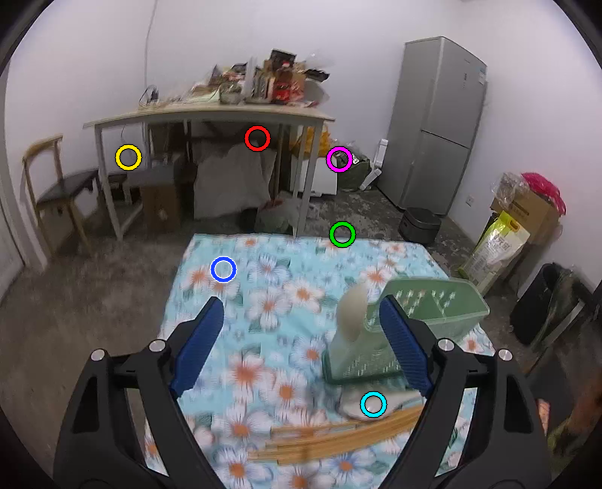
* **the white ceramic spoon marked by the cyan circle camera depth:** 0.21 metres
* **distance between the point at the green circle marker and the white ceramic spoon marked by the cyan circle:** 1.30 metres
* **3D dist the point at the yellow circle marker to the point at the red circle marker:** 1.14 metres
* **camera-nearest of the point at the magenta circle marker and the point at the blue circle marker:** The point at the blue circle marker
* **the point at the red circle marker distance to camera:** 1.65 metres
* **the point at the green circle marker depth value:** 1.48 metres
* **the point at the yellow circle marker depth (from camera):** 1.46 metres
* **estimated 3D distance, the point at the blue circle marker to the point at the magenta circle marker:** 1.75 metres
